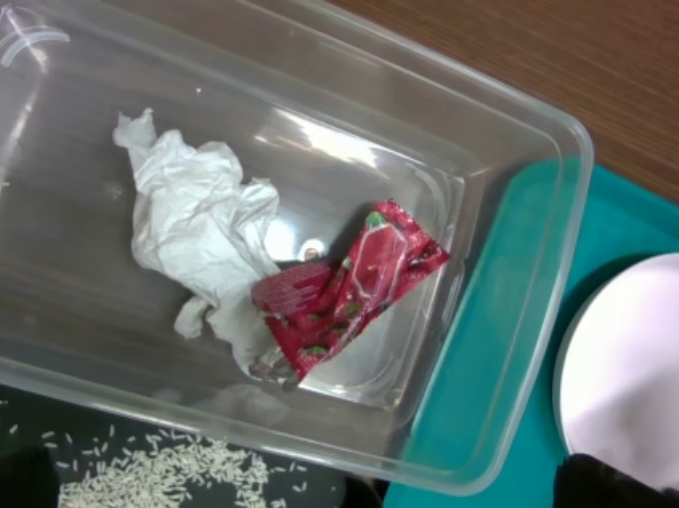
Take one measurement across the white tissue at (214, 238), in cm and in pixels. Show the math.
True span ≈ 7.1 cm
Edge pixels: (132, 252), (265, 231)
Apparent span = sqrt((265 - 132)^2 + (252 - 231)^2) = 135 px
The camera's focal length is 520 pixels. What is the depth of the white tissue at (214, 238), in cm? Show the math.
Distance from the camera = focal length * true span / apparent span = 520 * 7.1 / 135 = 27.3 cm
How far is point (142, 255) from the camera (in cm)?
27.0
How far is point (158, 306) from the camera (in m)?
0.311
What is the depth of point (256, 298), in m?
0.276
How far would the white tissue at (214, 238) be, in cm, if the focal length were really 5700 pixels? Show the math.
Distance from the camera = focal length * true span / apparent span = 5700 * 7.1 / 135 = 299.8 cm
